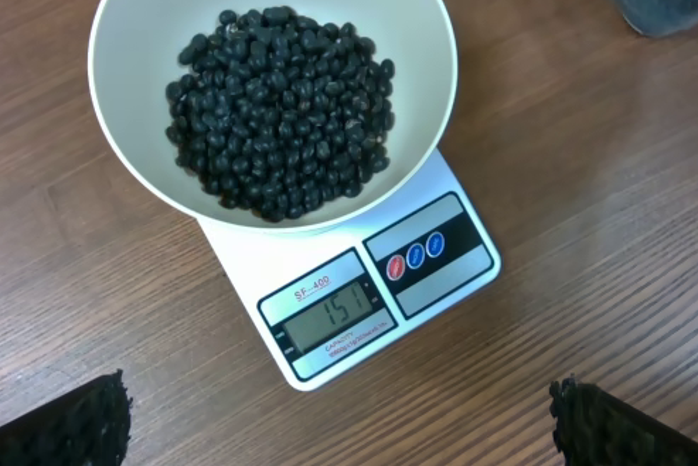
<question>Identify whether the end effector should move up or down in the wrist image to point at the white bowl seen at (425, 55).</question>
<answer>Up</answer>
<question>Is the separation between the display seen at (329, 313) and the tool tip below 3 inches? True or false?</question>
<answer>False</answer>
<question>Distance, please: fingertips to the scale seen at (380, 291).</question>
<answer>~7.3 inches</answer>
<question>What forward advance puts the fingertips level with the white bowl seen at (425, 55)?</question>
<answer>~7.4 inches</answer>
